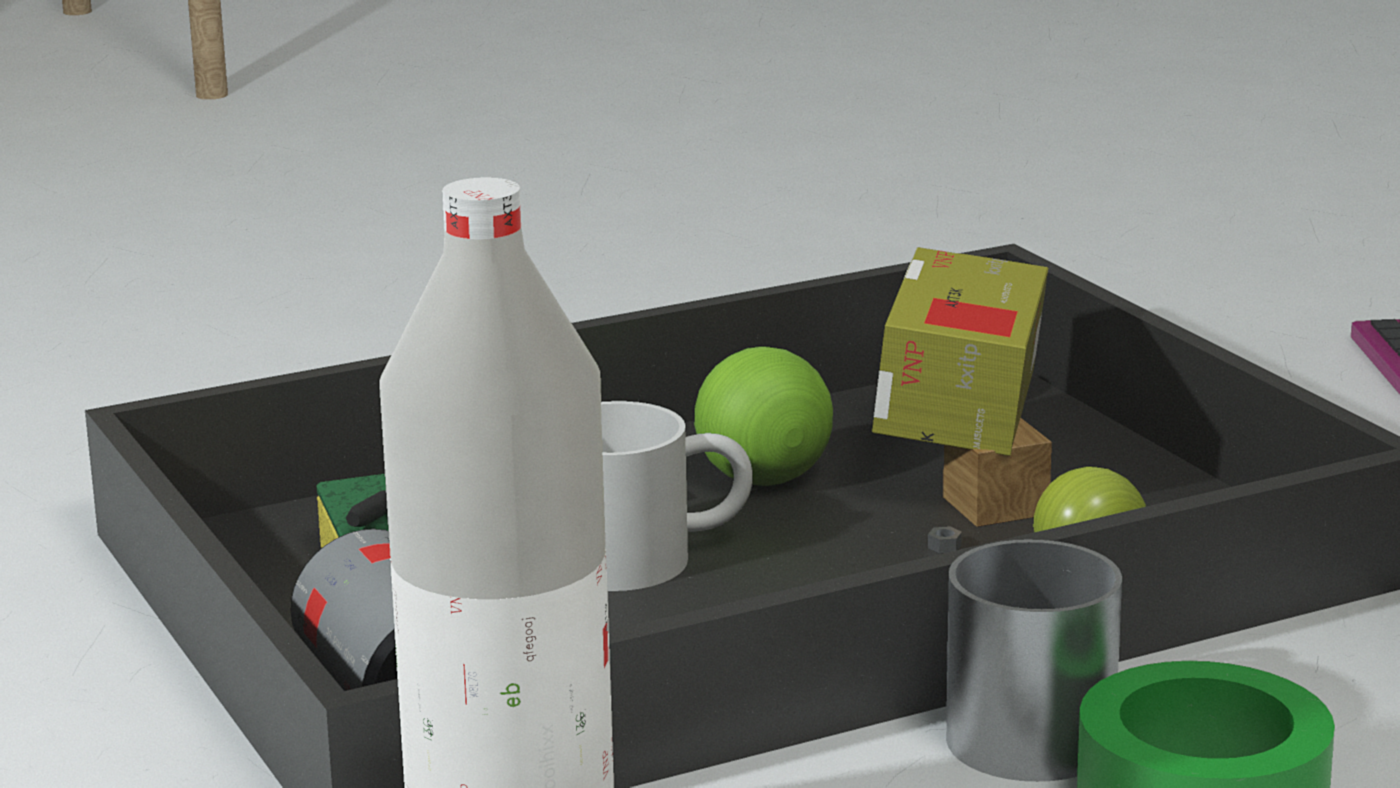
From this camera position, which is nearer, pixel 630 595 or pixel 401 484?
pixel 401 484

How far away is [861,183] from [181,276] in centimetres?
53.3

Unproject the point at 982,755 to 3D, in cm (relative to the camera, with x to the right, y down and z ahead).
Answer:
(13.0, 16.6, 127.1)

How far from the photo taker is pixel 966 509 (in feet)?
5.038

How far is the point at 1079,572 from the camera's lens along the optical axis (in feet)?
4.267

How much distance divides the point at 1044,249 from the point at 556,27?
0.801m

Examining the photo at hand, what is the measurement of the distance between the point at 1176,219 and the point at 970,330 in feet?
1.956

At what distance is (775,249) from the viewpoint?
200.0cm

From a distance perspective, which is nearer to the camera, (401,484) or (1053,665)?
(401,484)

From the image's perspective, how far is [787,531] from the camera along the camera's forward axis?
1.525 metres

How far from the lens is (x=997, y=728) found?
4.137ft

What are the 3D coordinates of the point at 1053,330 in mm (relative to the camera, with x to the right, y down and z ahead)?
(219, -39, 1714)

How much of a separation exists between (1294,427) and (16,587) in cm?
69.6

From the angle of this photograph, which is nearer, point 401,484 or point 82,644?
point 401,484

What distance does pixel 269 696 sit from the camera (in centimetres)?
126.4

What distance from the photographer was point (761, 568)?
1.480m

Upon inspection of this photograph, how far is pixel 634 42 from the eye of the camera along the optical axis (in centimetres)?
258.6
